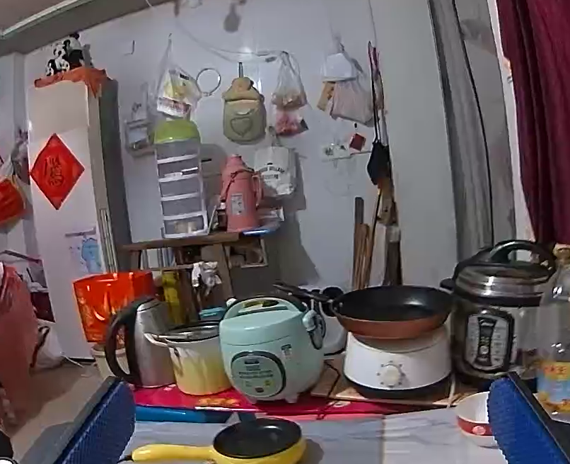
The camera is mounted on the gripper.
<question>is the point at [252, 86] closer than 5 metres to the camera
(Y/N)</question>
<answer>Y</answer>
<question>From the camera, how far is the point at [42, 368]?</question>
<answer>2.40 metres</answer>
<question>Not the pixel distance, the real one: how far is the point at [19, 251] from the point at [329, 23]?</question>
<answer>2.55 metres</answer>
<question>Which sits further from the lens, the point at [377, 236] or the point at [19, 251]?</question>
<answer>the point at [19, 251]</answer>
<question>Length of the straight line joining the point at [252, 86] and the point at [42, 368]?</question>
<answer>2.18 metres</answer>
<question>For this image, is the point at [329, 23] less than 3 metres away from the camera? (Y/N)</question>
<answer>Y</answer>
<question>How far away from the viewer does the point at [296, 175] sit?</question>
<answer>2.43 metres</answer>
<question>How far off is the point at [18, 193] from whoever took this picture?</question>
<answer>2.63 metres</answer>
